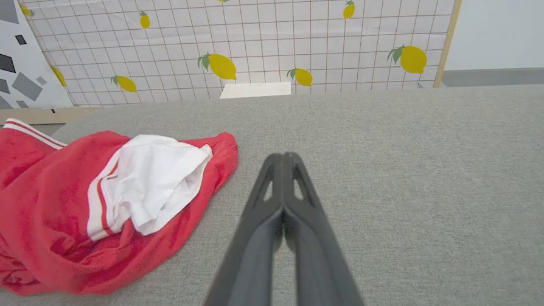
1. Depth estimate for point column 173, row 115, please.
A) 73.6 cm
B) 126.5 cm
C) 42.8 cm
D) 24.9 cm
C
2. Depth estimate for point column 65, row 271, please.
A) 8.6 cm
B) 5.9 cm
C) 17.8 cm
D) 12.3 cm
C
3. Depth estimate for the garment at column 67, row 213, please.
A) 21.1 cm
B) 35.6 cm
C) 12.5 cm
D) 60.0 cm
A
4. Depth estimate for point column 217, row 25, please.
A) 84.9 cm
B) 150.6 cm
A
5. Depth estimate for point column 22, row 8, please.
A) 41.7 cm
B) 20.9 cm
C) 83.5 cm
C
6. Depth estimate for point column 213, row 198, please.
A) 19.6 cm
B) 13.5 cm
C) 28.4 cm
C
